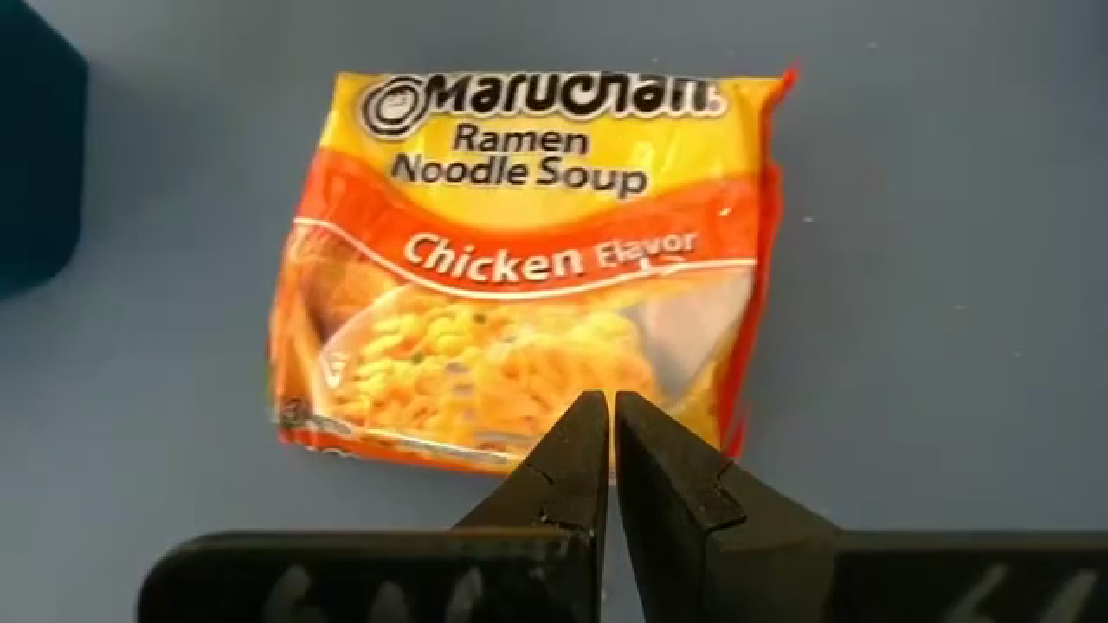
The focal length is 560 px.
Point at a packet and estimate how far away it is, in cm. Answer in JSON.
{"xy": [525, 265], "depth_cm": 12.9}
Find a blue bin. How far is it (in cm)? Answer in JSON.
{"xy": [44, 70], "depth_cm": 20.8}
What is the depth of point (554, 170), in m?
0.136
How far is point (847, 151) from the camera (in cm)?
15.7
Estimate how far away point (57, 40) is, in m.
0.219
